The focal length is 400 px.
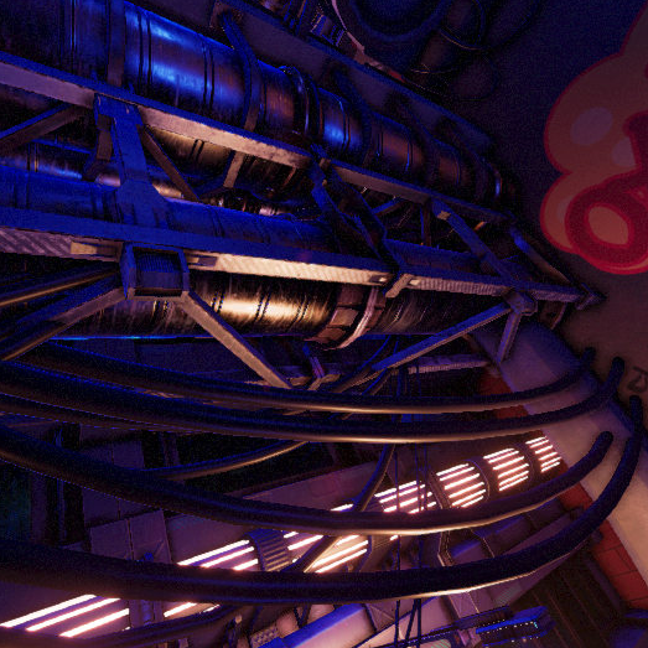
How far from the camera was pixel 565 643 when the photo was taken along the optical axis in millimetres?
8126

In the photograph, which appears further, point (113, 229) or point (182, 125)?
point (182, 125)

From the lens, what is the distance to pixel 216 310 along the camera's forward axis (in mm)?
3701

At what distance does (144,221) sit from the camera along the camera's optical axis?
282 centimetres

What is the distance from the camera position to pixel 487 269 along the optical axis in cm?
593

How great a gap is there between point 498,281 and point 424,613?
528 cm

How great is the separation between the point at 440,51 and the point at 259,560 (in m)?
12.1

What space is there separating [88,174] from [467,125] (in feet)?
25.3

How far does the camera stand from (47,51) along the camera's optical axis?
12.2 feet

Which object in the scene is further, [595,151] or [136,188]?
[595,151]

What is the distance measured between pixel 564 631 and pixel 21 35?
12733mm

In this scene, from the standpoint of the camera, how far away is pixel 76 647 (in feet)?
8.24

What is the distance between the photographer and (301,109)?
537cm

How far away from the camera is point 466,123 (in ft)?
29.9

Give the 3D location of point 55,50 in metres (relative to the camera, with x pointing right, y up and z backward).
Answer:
(-2.60, 2.64, -3.74)

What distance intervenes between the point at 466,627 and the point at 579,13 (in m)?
10.9

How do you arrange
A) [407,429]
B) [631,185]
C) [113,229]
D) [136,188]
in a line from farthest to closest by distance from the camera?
[631,185] > [407,429] > [136,188] > [113,229]

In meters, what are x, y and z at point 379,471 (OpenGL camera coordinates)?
(0.64, -1.73, -4.67)

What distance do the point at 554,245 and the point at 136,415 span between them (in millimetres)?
8887

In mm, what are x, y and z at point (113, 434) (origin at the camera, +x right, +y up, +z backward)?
(-3267, -1707, -6036)

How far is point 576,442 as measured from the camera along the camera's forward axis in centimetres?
670

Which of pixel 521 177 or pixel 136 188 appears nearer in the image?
pixel 136 188

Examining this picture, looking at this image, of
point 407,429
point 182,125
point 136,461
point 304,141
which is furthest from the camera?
point 136,461
